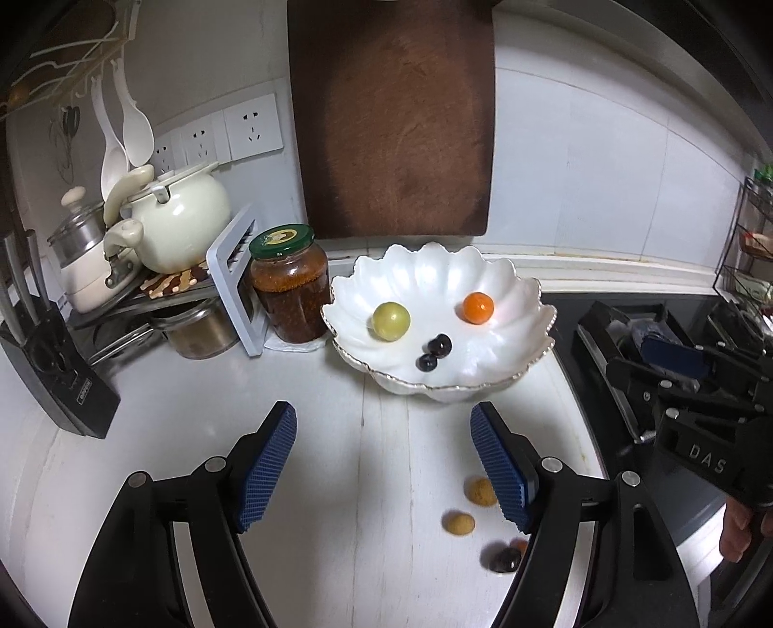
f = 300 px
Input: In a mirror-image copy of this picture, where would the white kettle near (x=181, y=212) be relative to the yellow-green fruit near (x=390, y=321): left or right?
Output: Right.
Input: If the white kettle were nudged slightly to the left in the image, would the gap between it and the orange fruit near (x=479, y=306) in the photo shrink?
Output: No.
